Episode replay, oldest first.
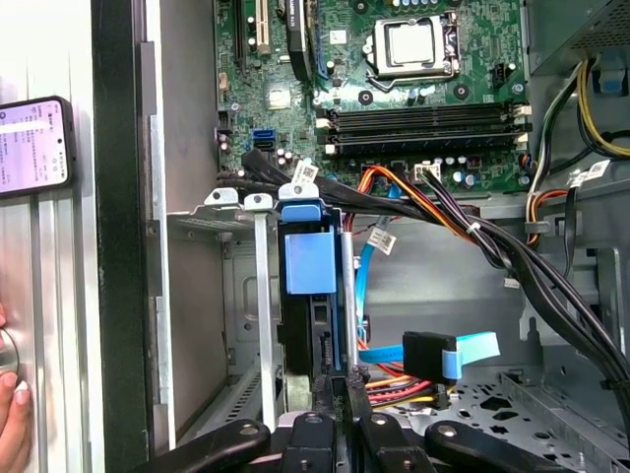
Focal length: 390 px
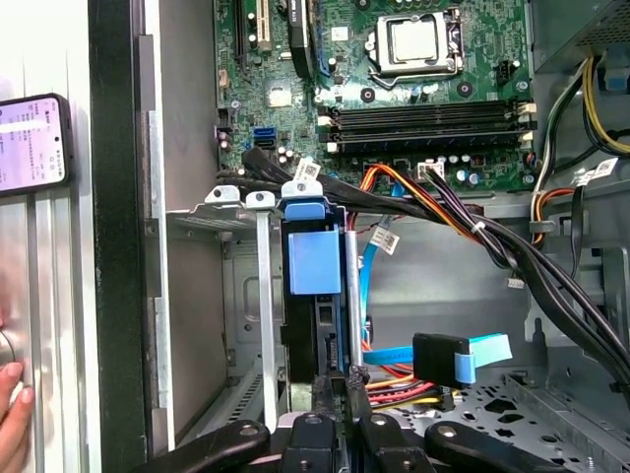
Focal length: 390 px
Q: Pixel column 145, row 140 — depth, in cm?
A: It's about 15.7 cm away.
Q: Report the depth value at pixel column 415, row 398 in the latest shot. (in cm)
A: That's 16.2 cm.
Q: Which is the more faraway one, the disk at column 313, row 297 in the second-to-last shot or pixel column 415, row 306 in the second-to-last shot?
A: I think pixel column 415, row 306 in the second-to-last shot.
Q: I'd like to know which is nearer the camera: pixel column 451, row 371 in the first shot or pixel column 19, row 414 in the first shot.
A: Pixel column 451, row 371 in the first shot is closest.
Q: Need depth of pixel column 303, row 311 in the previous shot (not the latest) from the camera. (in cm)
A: Depth: 17.2 cm.
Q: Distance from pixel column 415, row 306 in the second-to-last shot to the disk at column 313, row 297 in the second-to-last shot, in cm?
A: It comes to 17.2 cm.
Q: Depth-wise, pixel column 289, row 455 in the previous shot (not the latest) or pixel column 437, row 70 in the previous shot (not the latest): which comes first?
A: That would be pixel column 289, row 455 in the previous shot (not the latest).
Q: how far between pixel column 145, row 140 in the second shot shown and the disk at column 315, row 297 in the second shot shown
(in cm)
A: Around 9.5 cm.
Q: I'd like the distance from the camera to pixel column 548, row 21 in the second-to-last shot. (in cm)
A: Around 28.2 cm.
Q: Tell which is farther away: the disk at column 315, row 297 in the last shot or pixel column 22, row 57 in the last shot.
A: The more distant is pixel column 22, row 57 in the last shot.
